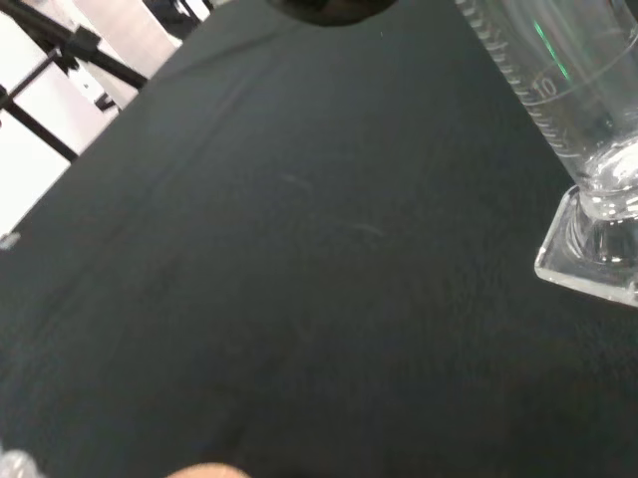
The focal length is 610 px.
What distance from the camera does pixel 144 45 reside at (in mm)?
2770

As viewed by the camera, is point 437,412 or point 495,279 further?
point 495,279

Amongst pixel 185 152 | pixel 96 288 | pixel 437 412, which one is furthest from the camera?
pixel 185 152

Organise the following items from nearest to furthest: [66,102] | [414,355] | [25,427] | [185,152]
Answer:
[414,355]
[25,427]
[185,152]
[66,102]

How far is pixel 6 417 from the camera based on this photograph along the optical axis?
366mm

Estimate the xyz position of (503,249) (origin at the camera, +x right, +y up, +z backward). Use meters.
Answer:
(0.070, -0.004, -0.236)

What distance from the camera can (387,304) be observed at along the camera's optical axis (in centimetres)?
25.1

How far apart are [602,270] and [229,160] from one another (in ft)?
0.988

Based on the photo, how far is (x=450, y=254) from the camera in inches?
9.89

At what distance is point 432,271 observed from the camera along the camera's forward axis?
0.250m

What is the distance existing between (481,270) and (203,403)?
0.444 feet

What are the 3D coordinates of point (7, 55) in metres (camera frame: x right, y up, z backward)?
(-1.250, 0.737, -2.443)

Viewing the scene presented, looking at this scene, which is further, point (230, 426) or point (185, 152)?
point (185, 152)

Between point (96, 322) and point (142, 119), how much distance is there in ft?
1.065

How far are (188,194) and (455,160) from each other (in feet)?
0.723

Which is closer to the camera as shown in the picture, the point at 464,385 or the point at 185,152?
the point at 464,385

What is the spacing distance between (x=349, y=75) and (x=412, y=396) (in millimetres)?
278

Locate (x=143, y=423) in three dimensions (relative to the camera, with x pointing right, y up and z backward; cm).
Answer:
(-8.4, -8.6, -28.8)

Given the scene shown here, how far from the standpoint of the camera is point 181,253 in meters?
0.387

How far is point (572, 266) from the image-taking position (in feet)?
0.682

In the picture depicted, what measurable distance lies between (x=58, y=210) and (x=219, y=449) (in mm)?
421

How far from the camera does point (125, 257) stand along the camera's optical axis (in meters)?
0.431

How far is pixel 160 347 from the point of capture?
0.324 m
